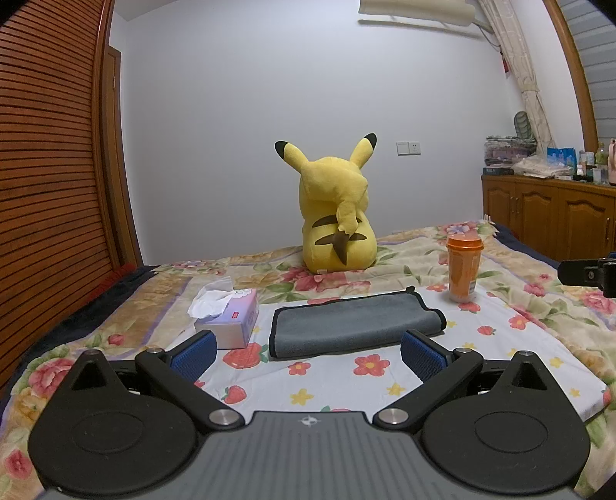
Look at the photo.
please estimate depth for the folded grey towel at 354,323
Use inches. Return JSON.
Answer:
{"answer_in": 20.1}
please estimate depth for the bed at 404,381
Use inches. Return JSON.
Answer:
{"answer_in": 14.1}
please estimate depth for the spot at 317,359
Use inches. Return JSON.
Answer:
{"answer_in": 17.2}
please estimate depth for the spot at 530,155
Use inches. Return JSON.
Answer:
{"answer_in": 53.3}
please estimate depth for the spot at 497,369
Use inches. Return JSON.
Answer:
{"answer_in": 3.2}
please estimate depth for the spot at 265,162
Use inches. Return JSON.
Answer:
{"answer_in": 68.6}
